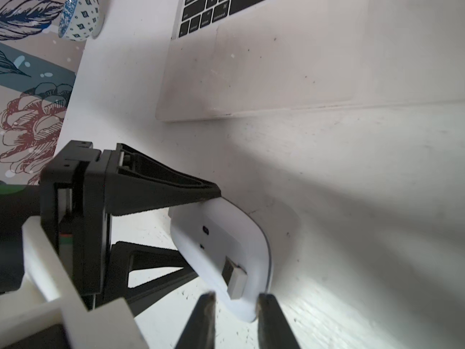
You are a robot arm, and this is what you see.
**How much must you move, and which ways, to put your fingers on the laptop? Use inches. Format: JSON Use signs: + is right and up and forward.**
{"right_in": 1.8, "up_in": 3.6, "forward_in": 5.5}

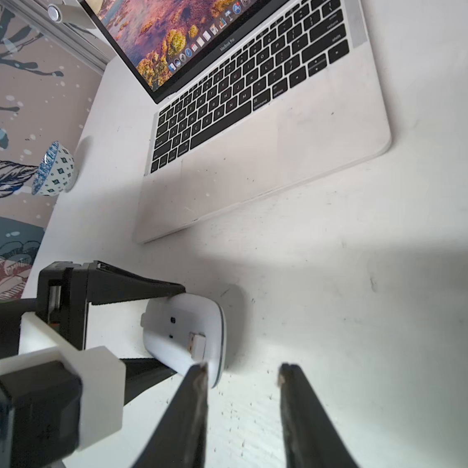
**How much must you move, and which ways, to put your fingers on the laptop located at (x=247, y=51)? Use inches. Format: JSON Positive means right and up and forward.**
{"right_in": 0.1, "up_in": 4.2, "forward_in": 12.1}

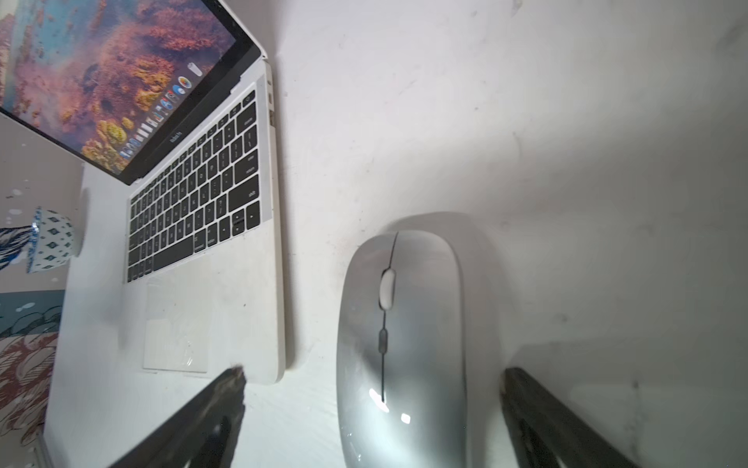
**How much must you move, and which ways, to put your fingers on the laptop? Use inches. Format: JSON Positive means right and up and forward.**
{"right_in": -8.2, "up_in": 3.7, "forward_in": 7.6}

